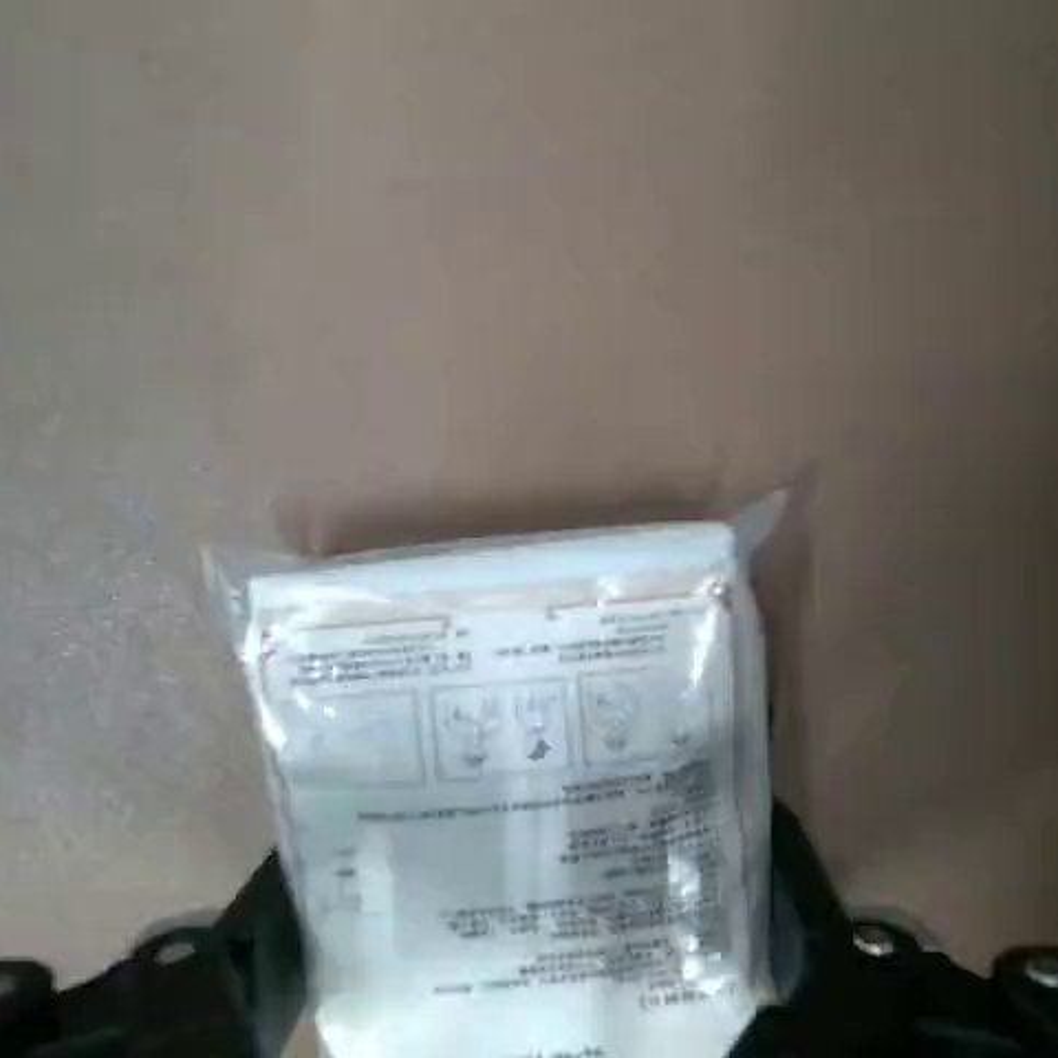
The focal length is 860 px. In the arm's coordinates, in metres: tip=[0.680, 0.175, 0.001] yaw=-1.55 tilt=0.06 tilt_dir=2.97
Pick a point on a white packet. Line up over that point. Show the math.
White packet: at (519, 774)
Spot straight below the gripper: (553, 831)
Offset right in the picture ≈ -0.001 m
Offset up in the picture ≈ 0.029 m
Picture right, in the arm's axes = (cos(yaw), sin(yaw)) = (cos(-1.55), sin(-1.55)) = (0.021, -1.000)
Picture up, in the arm's axes = (-sin(yaw), cos(yaw)) = (1.000, 0.021)
Move = offset right × picture right + offset up × picture up = -0.001 × (0.021, -1.000) + 0.029 × (1.000, 0.021) = (0.029, 0.002) m
New position = tip + move = (0.680, 0.175) + (0.029, 0.002) = (0.709, 0.177) m
Distance to move = √(0.029² + 0.002²) = 0.029 m
Lined up to begin with (within 0.02 m)? 0.029 ≥ 0.02, so no
